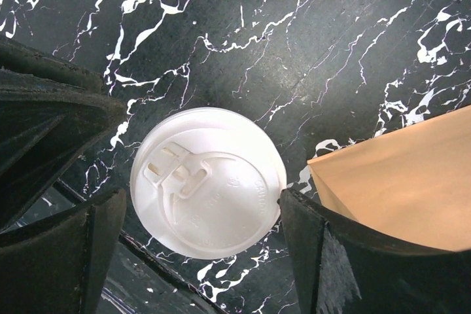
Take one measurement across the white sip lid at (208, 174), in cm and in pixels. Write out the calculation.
Real span: about 8.4 cm
Edge pixels: (191, 256), (223, 109)
Span in the image = sqrt((223 - 191)^2 + (256 - 109)^2) = 150 px
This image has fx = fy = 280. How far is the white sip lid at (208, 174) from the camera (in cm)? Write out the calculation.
Distance = focal length * real span / span in the image = 280 * 8.4 / 150 = 15.7 cm
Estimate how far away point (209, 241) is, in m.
0.158
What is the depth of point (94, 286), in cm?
11.4
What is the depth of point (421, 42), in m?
0.232
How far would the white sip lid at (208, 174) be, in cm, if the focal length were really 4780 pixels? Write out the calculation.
Distance = focal length * real span / span in the image = 4780 * 8.4 / 150 = 267.7 cm
